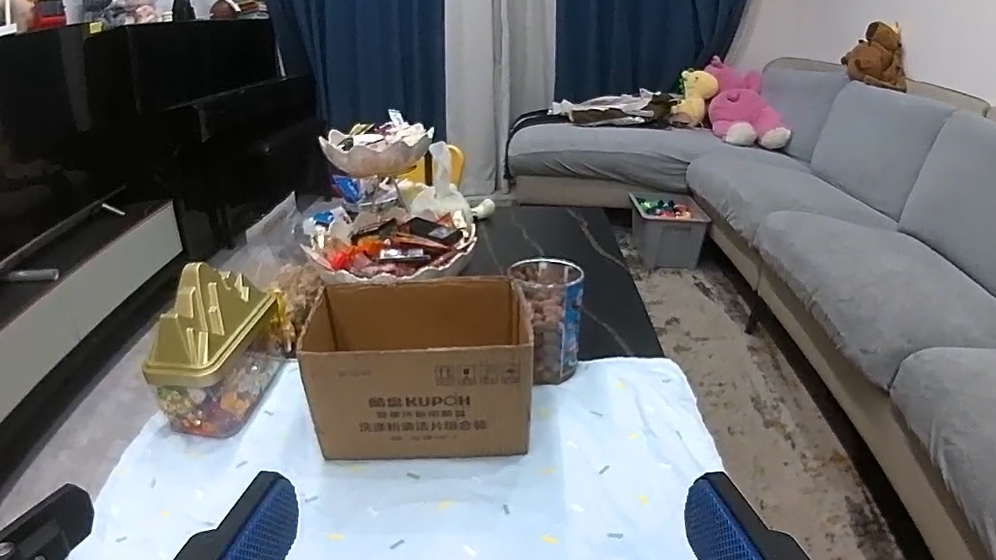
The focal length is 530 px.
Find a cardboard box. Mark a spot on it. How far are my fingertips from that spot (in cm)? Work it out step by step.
Where the fingertips would meet: pixel (496, 470), depth ~ 12.9 cm
Cardboard box: pixel (409, 370), depth ~ 50.4 cm
Forward = object depth - fingertip depth = 50.4 - 12.9 = 37.5 cm
Right of the fingertips ~ -8.0 cm
Down from the fingertips ~ 0.8 cm
Total distance = sqrt(forward**2 + right**2 + down**2) = sqrt(37.5**2 + (-8.0)**2 + 0.8**2) = 38.4 cm
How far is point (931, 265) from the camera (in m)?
1.021
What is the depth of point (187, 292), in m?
0.574
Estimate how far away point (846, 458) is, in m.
1.040
